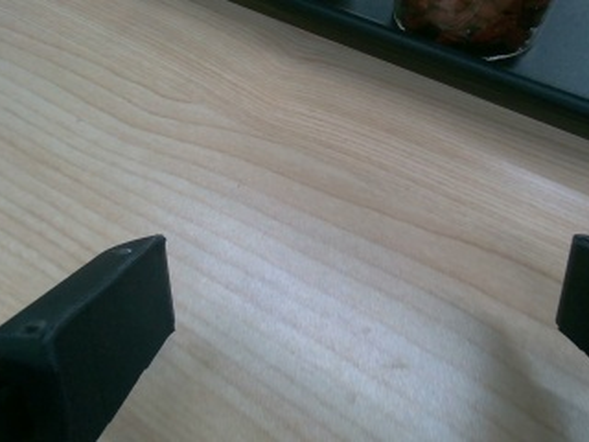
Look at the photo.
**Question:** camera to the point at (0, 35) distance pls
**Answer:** 0.193 metres

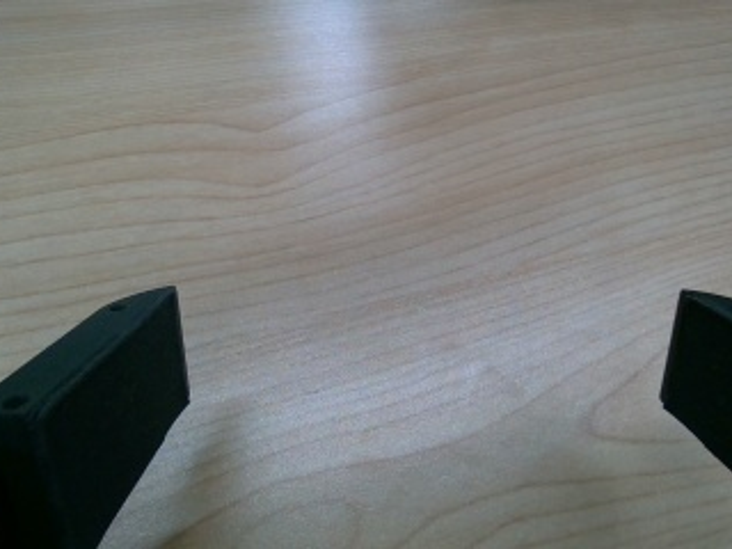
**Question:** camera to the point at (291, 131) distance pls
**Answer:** 0.162 metres

